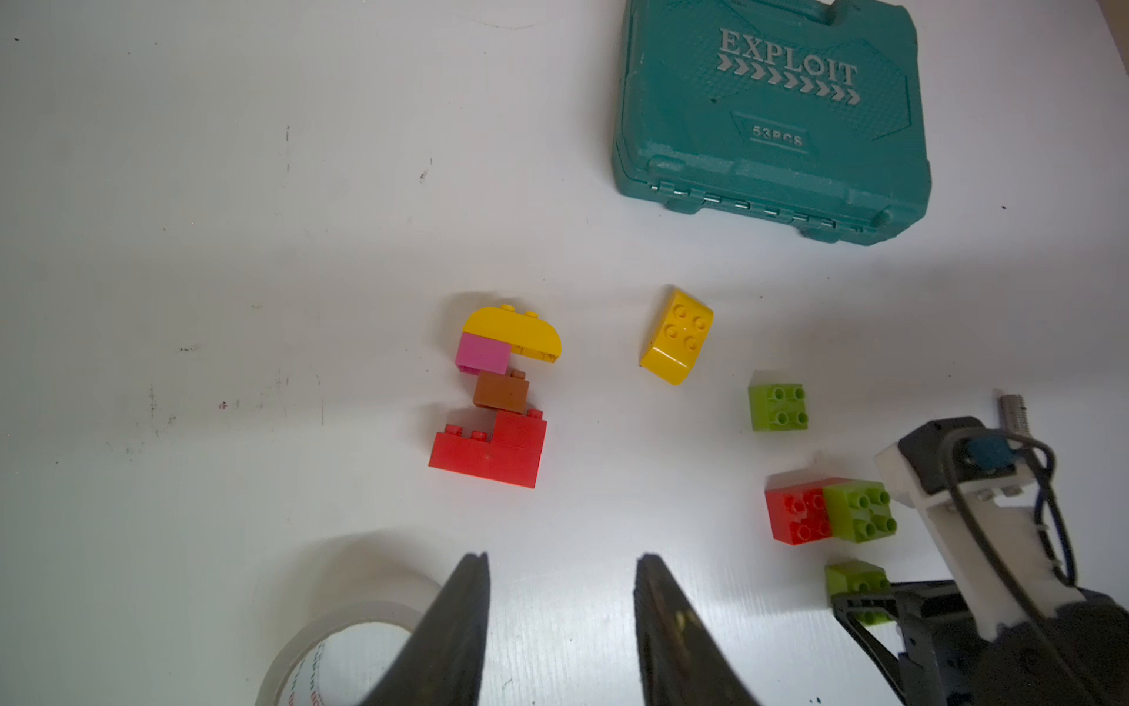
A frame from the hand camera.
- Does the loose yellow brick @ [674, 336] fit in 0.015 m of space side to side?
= No.
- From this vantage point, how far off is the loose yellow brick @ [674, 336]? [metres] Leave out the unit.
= 0.28
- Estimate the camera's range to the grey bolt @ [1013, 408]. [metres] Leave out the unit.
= 0.32
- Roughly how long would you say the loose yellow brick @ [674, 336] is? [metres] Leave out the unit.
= 0.06
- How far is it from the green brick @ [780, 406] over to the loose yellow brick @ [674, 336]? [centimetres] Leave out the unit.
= 9
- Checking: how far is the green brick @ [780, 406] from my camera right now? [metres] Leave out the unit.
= 0.28
